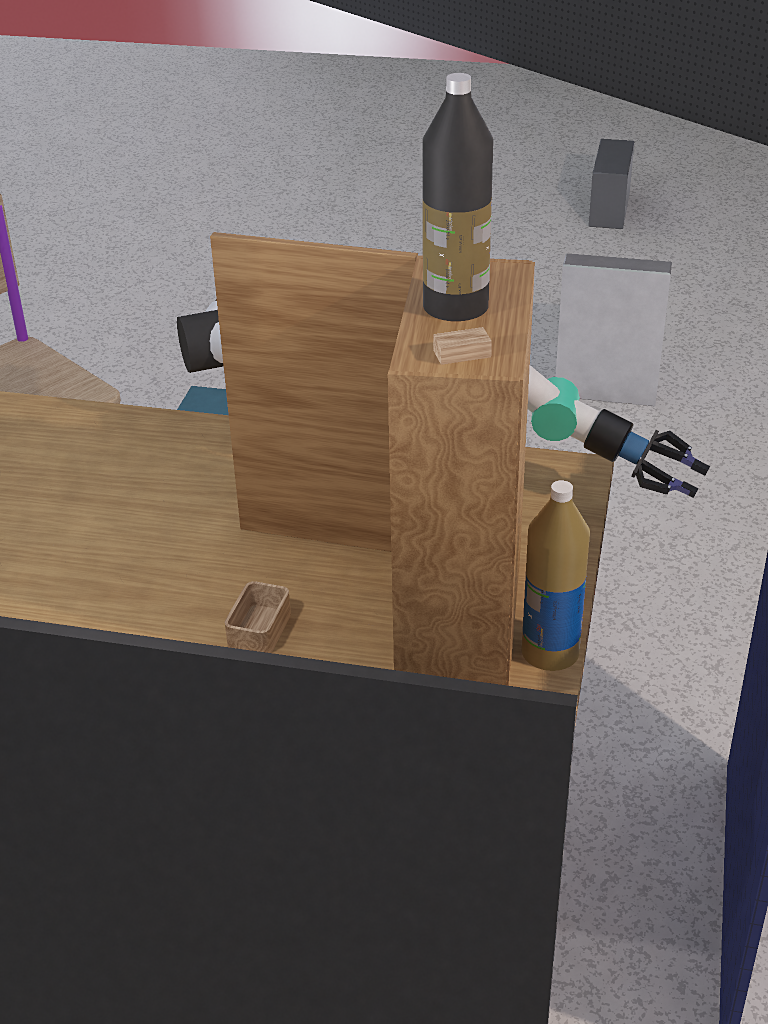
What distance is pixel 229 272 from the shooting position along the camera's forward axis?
6.856 ft

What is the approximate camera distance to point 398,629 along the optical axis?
200.2 cm

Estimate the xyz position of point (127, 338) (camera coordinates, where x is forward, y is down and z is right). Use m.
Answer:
(4.444, -0.550, -0.813)

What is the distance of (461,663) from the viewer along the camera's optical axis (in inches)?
79.75

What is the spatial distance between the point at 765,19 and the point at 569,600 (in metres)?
4.015

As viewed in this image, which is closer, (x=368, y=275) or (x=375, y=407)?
(x=368, y=275)

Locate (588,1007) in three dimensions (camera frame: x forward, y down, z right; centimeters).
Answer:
(252.0, 89.1, 36.8)

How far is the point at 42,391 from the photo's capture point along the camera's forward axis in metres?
3.343

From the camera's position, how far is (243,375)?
219.7 centimetres

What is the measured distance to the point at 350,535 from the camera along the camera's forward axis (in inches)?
92.02

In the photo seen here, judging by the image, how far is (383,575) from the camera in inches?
90.23

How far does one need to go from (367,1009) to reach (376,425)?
35.19 inches

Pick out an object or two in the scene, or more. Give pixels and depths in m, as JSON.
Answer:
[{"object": "tray", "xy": [258, 617], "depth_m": 2.211}, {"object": "bottle", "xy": [457, 207], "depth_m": 1.748}]

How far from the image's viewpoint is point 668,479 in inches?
90.30

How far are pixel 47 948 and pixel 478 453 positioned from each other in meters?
1.094

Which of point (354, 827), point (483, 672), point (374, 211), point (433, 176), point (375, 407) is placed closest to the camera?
point (433, 176)

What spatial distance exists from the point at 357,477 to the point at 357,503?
5.3 cm
